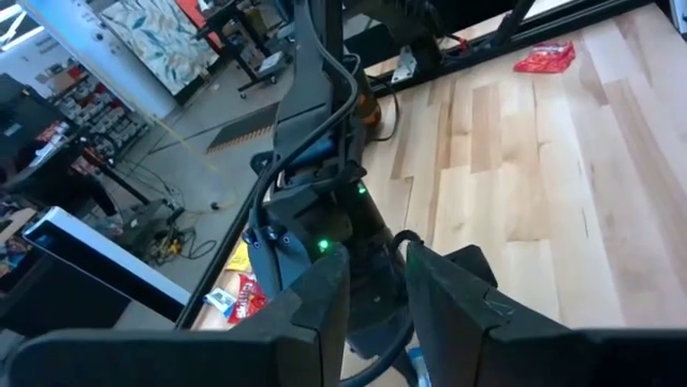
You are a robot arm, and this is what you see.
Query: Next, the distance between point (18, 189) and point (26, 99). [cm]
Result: 63.8
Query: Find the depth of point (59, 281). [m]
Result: 2.182
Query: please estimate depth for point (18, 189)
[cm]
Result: 225.9
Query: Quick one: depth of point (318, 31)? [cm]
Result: 33.2
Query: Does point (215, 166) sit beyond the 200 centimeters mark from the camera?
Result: yes
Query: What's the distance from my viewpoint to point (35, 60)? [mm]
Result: 4420
